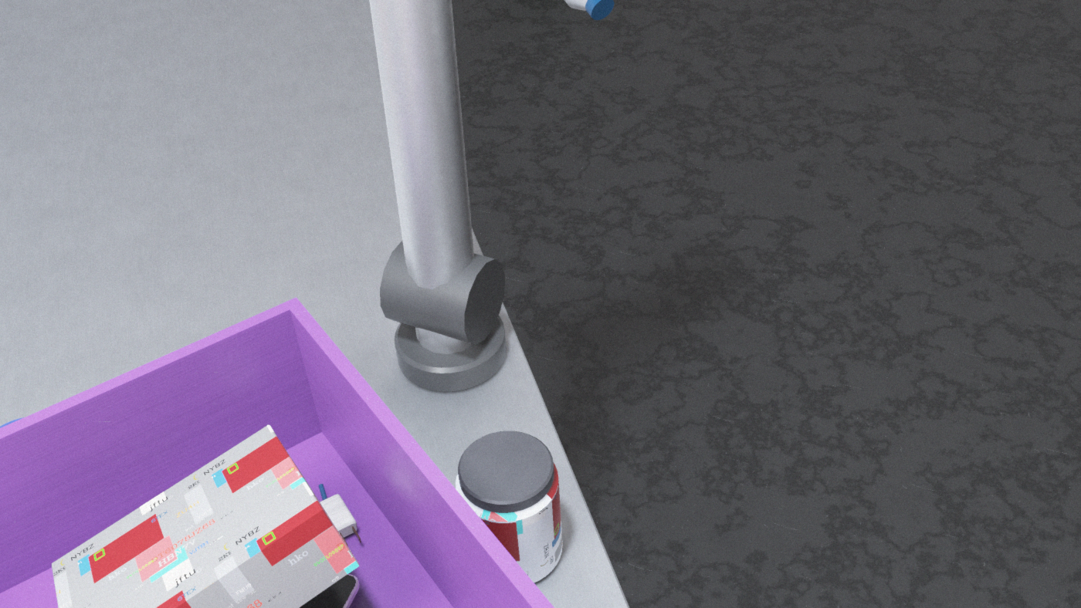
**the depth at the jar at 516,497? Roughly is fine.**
About 92 centimetres.

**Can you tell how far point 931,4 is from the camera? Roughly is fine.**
About 353 centimetres.

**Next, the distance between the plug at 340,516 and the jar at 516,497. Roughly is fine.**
About 20 centimetres.

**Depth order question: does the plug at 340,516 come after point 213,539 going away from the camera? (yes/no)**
Yes.

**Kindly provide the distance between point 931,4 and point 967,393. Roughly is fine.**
About 173 centimetres.

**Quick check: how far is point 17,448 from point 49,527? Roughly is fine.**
About 10 centimetres.

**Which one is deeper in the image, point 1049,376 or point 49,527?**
Point 1049,376.

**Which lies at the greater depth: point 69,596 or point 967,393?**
Point 967,393.

